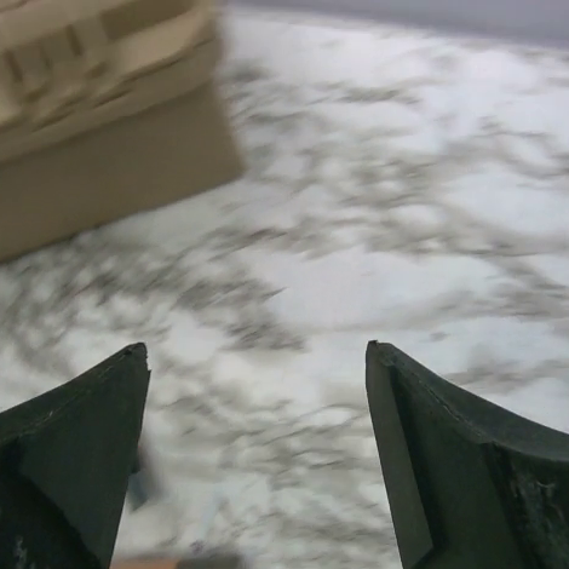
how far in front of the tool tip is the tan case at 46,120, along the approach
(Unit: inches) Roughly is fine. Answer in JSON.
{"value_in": 7}
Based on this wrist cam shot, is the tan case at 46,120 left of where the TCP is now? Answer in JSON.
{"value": true}
